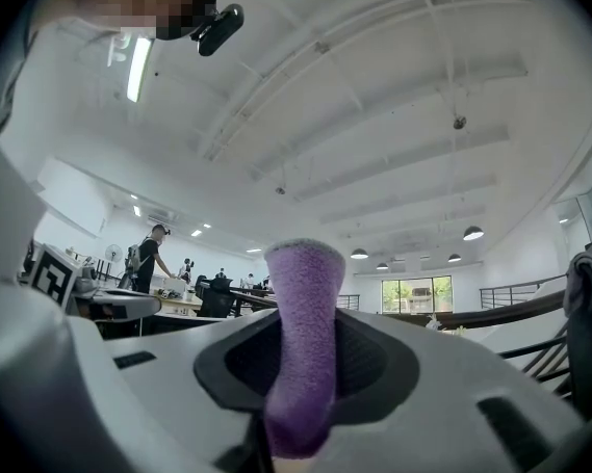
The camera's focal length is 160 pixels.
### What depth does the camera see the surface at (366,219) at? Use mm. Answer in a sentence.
In this image, the depth of the surface at (366,219) is roughly 4706 millimeters.

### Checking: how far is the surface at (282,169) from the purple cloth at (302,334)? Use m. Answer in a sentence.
As the crow flies, the surface at (282,169) to the purple cloth at (302,334) is 3.648 meters.

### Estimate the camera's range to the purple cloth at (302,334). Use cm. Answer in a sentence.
The z-distance from the camera to the purple cloth at (302,334) is 8.3 centimeters.

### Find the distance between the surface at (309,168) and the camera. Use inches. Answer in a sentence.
The surface at (309,168) appears at a camera distance of 133.1 inches.

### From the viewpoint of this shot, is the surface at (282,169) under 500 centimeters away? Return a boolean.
true

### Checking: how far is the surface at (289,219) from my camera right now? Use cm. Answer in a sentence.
The distance between the lens and the surface at (289,219) is 477.2 centimeters.

